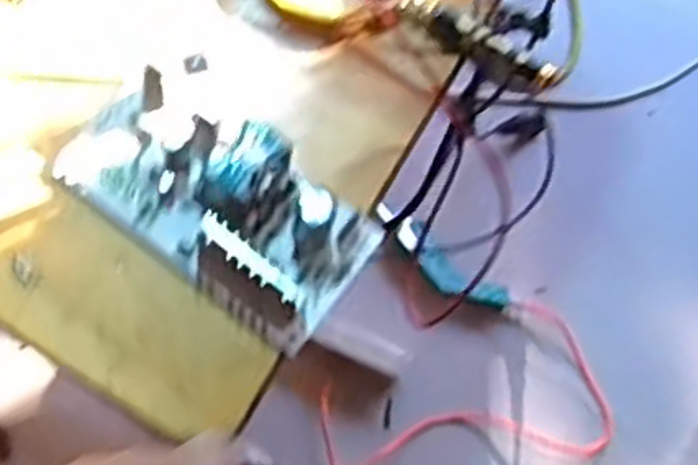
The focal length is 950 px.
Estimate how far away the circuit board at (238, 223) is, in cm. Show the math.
Endpoints: (109, 105), (347, 289)
Real size ≈ 13.9 cm
Apparent size = √((347 − 109)² + (289 − 105)²) = 301 px
Distance from the camera = focal length × real size ÷ apparent size = 950 × 13.9 ÷ 301 = 43.9 cm
